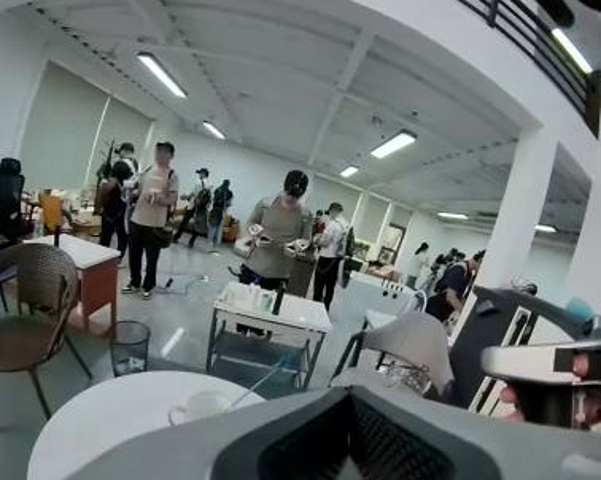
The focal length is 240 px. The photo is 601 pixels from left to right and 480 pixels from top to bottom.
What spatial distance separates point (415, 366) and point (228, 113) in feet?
16.775

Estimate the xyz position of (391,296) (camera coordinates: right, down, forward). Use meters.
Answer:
(1.615, 1.003, 3.970)

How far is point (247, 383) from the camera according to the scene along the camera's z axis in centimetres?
144.7

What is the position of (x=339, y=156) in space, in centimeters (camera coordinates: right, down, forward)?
(81.0, -185.3, 515.8)

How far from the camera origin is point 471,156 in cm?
271.7

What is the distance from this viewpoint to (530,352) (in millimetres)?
113

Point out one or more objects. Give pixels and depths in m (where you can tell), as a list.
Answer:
- cup [201,407]: 0.346 m
- stick [272,372]

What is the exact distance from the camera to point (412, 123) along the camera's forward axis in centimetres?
258.1

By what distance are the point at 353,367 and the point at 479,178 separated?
3.897 metres

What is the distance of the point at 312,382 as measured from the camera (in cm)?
174.0

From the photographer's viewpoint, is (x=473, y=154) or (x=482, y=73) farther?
(x=473, y=154)

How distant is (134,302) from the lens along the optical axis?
2385 mm

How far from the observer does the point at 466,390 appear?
2.887 feet

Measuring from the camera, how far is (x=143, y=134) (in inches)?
196.50

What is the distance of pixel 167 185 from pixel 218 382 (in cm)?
253.9

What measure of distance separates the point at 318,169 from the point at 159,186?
366.6cm

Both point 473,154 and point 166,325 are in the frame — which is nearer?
point 166,325

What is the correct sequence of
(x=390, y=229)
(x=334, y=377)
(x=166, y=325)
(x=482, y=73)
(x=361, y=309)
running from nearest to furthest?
(x=334, y=377)
(x=482, y=73)
(x=166, y=325)
(x=361, y=309)
(x=390, y=229)
